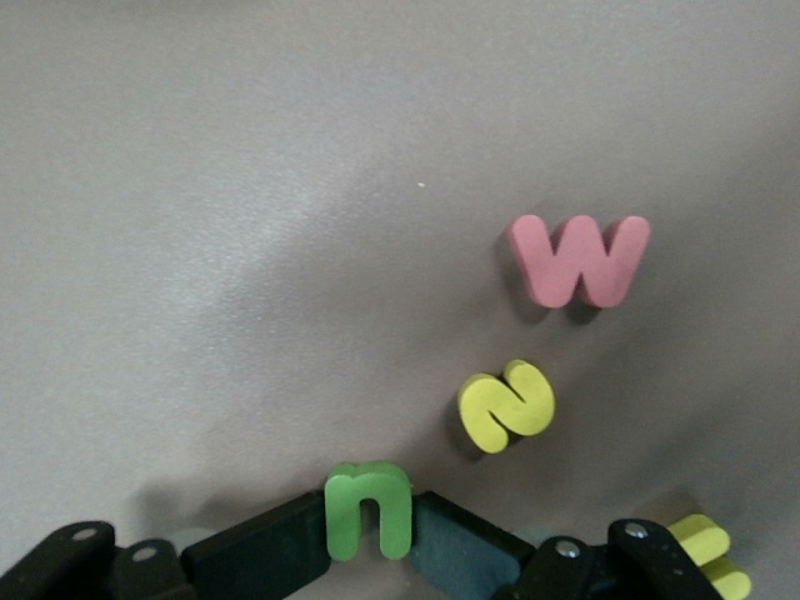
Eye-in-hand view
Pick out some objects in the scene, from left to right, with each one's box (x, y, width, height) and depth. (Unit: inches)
- yellow letter: [459, 360, 96, 94]; 5.0 in
- pink letter w: [508, 215, 142, 94]; 5.0 in
- yellow letter: [668, 514, 83, 86]; 5.2 in

